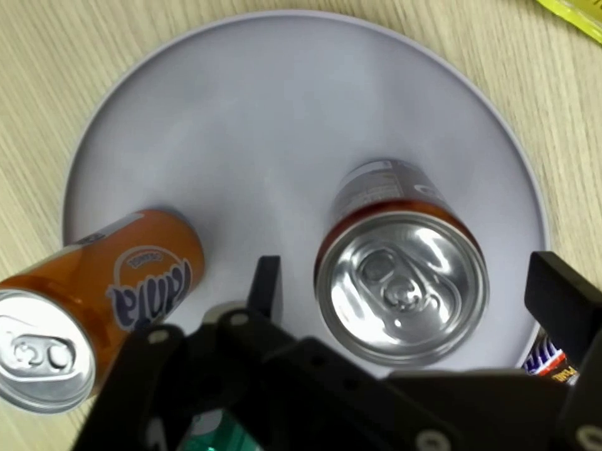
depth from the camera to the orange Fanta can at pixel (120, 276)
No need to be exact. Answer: Roughly 20 cm
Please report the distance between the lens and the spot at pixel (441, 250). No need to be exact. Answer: Roughly 14 cm
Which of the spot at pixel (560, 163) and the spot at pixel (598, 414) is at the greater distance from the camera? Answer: The spot at pixel (560, 163)
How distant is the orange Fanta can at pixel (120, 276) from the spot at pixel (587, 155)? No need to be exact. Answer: Roughly 23 cm
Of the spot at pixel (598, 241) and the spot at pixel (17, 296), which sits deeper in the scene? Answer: The spot at pixel (598, 241)
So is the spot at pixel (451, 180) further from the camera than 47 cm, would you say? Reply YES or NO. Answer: NO
